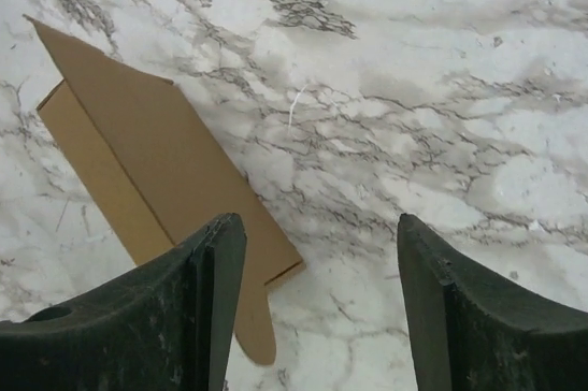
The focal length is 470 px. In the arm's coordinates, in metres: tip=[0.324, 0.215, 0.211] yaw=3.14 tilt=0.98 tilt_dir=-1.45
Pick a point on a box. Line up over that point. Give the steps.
Box: at (162, 179)
Where the gripper would land: (377, 214)
Error right in the picture ≈ -0.106 m
Error up in the picture ≈ 0.021 m
Picture right, in the arm's axes = (cos(yaw), sin(yaw)) = (cos(3.14), sin(3.14)) = (-1.000, 0.002)
Picture up, in the arm's axes = (-sin(yaw), cos(yaw)) = (-0.002, -1.000)
Move = error right · picture right + error up · picture up = -0.106 · (-1.000, 0.002) + 0.021 · (-0.002, -1.000) = (0.106, -0.021) m
Target = tip + move = (0.324, 0.215) + (0.106, -0.021) = (0.430, 0.194) m
Length of the move = √(0.106² + (-0.021)²) = 0.108 m
Already lined up (within 0.02 m)? 0.108 ≥ 0.02, so no
